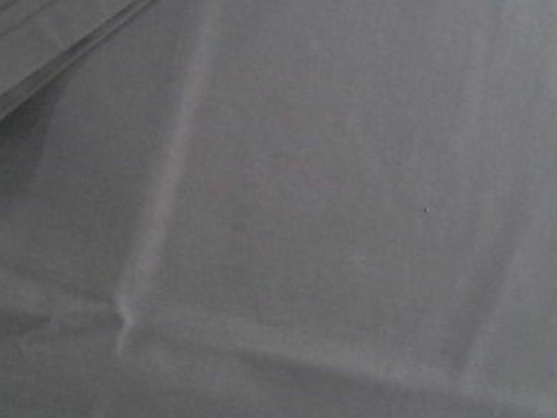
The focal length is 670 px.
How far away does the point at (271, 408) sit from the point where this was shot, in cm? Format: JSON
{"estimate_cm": 27.1}

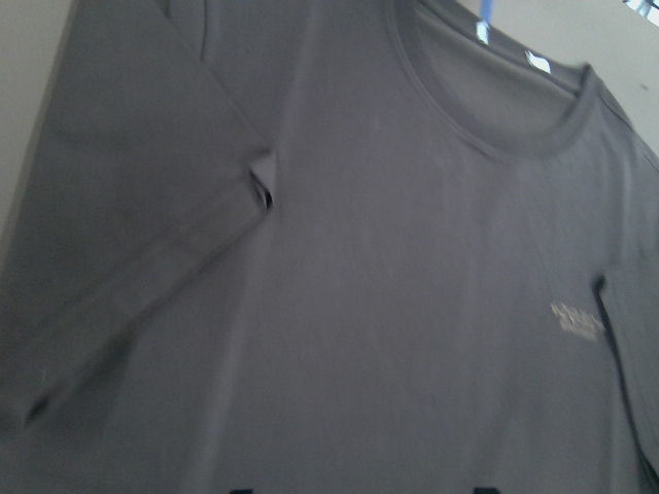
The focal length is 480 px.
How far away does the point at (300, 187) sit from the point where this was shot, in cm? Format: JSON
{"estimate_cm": 27.5}

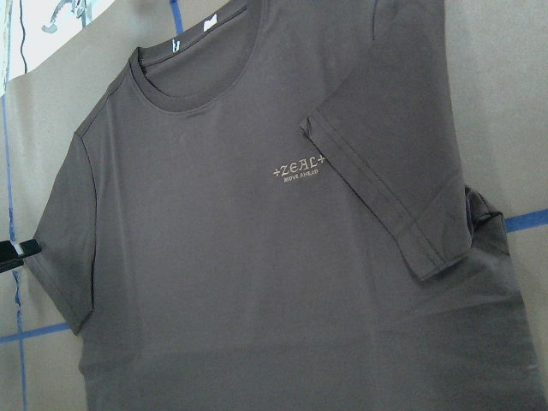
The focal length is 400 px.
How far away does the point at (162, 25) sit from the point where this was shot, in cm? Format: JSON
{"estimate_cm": 47.9}

